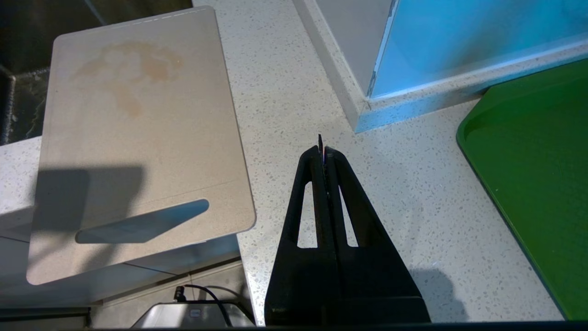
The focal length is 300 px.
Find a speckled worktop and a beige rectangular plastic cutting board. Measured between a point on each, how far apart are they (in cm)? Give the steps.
Speckled worktop: pixel (294, 92), depth: about 40.8 cm
Beige rectangular plastic cutting board: pixel (138, 133), depth: about 38.8 cm
Offset across the image: about 21.5 cm
Depth offset = 40.8 - 38.8 = 2.0 cm
Distance = sqrt(offset across the image^2 + depth offset^2) = sqrt(21.5^2 + 2.0^2) = 21.6 cm
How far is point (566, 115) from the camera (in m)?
0.376
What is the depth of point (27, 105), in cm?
68.8
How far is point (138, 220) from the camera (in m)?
0.342
